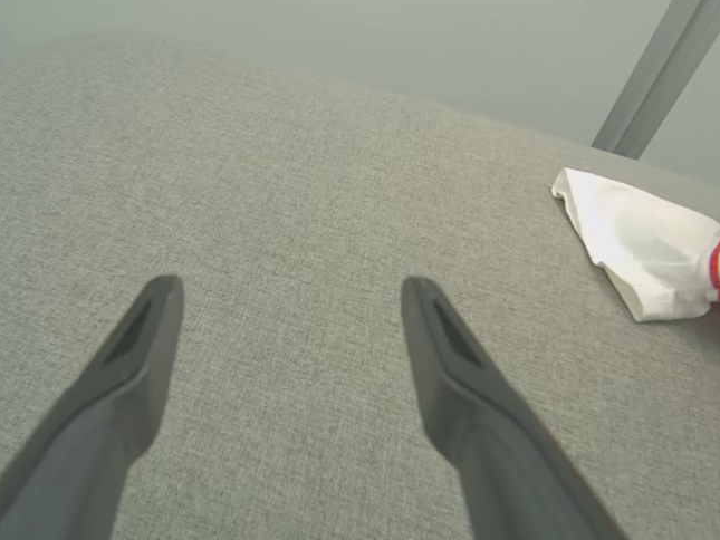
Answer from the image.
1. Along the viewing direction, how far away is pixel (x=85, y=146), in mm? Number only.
284
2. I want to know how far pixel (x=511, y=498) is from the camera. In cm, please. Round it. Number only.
7
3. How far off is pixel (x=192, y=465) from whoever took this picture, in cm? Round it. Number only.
17
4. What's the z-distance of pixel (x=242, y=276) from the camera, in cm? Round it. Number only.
24
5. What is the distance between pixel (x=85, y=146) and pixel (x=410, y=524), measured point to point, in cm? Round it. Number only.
25
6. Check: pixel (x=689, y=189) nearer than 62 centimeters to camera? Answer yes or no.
Yes
